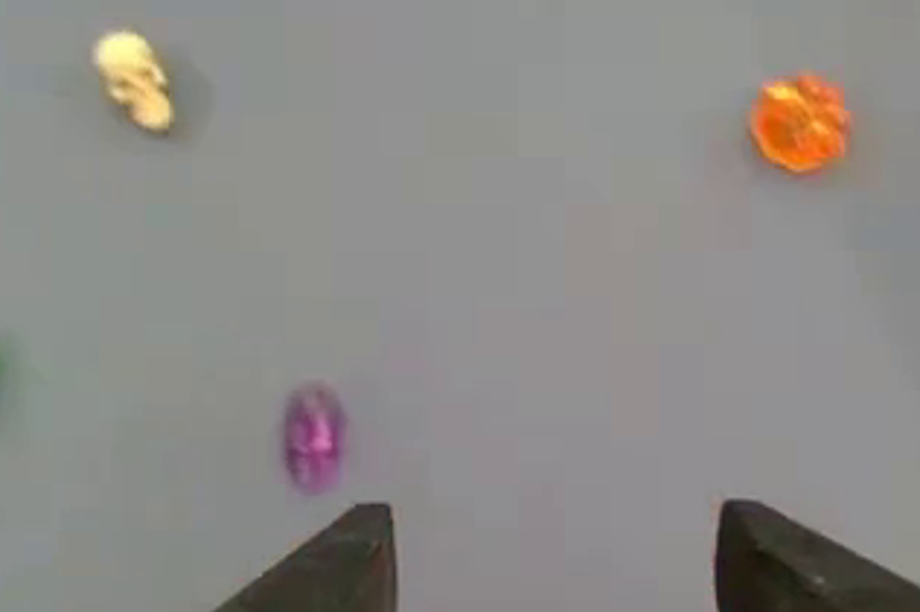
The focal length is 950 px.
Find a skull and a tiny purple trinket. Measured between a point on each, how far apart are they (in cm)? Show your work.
Skull: at (126, 53), depth ≈ 23.5 cm
Tiny purple trinket: at (312, 412), depth ≈ 22.8 cm
Gap across the image ≈ 10.2 cm
Depth gap = 23.5 - 22.8 = 0.7 cm
Distance = √(gap across the image² + depth gap²) = √(10.2² + 0.7²) = 10.2 cm
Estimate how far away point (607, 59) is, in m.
0.26
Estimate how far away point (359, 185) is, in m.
0.24
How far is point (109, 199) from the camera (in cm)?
24.2
